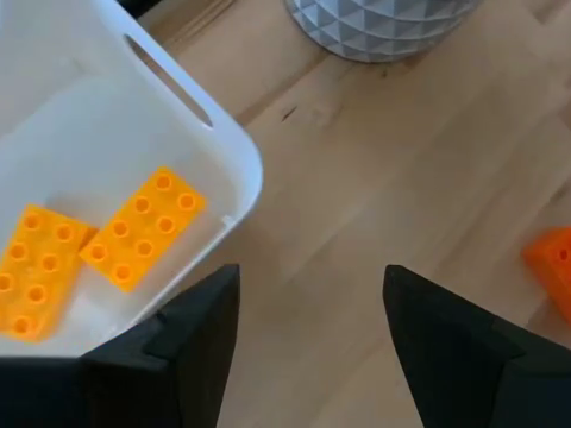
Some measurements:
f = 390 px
[request] If a cloth is pulled across the picture starting from the left edge, which gets covered first: the yellow-orange block at pixel (159, 209) or the red-orange block at pixel (564, 263)?
[reply] The yellow-orange block.
[request] If a flashlight at the red-orange block at pixel (564, 263) were aimed straight at the yellow-orange block at pixel (159, 209), which way across the photo would its beam point, left or right?
[reply] Left.
